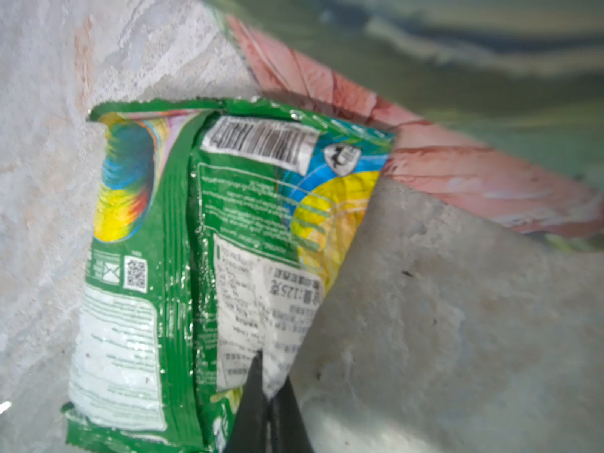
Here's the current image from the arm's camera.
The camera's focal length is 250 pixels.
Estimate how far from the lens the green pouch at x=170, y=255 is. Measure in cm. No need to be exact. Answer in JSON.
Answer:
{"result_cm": 9}
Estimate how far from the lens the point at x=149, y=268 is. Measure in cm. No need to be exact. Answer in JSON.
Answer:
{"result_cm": 9}
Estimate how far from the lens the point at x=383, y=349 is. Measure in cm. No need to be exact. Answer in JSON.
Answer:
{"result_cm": 10}
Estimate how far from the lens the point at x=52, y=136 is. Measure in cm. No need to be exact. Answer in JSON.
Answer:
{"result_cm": 16}
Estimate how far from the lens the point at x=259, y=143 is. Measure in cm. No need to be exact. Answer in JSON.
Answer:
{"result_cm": 9}
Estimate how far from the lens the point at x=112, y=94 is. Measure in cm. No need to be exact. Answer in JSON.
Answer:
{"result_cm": 14}
